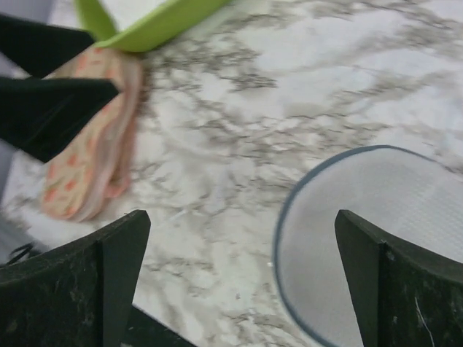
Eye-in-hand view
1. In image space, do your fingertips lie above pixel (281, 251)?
Yes.
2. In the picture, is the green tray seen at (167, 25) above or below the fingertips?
The green tray seen at (167, 25) appears above the fingertips in the picture.
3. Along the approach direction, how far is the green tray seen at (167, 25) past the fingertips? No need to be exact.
The green tray lies ahead of the gripper tips, along the gripper axis, by 15 inches.
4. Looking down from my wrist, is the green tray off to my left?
Yes.
